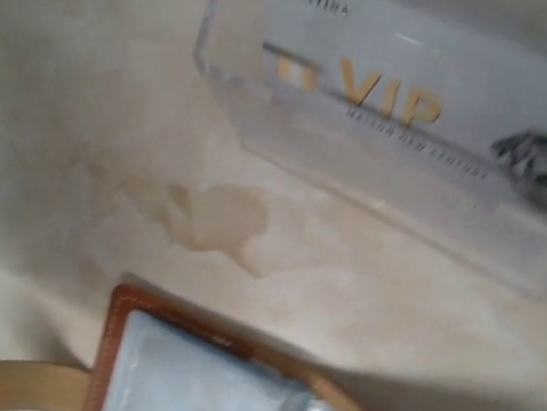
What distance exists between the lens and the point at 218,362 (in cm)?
17.2

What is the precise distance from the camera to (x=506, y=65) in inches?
4.35

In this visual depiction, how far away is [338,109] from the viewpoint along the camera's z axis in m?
0.145

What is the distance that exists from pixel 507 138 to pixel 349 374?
0.088m

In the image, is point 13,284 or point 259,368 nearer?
point 259,368

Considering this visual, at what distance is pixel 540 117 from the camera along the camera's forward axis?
11.2cm

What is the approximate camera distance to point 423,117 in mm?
130

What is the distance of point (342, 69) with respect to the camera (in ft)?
0.442

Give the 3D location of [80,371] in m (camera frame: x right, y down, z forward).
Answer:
(-0.075, 0.065, 0.207)

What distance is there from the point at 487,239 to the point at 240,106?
0.285 feet

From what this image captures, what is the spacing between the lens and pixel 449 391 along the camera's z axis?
0.156m

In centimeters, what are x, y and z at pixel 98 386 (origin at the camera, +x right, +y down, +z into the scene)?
(-6.6, 6.8, 19.9)

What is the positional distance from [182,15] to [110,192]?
0.221 feet

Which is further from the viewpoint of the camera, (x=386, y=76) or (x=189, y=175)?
(x=189, y=175)

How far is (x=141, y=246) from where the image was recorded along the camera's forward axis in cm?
19.7

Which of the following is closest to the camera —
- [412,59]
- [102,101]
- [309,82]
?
[412,59]

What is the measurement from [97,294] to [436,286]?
0.125m
